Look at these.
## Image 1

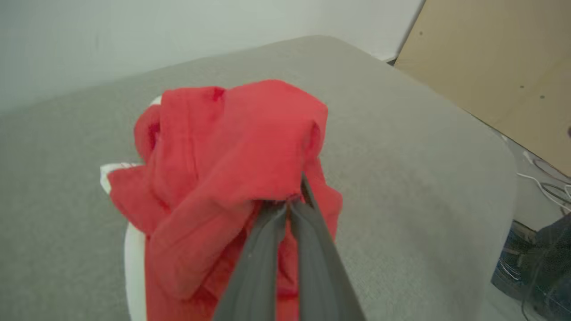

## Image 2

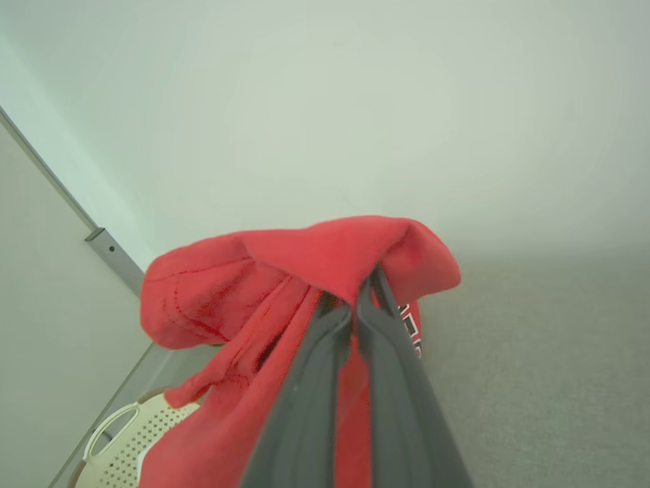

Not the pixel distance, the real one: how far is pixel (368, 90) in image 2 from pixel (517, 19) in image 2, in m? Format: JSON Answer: {"answer_m": 0.197}
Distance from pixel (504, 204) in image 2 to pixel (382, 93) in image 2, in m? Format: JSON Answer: {"answer_m": 0.250}
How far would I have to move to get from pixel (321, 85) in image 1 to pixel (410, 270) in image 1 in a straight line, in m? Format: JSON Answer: {"answer_m": 0.296}
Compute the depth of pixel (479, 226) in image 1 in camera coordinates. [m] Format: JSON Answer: {"answer_m": 0.258}
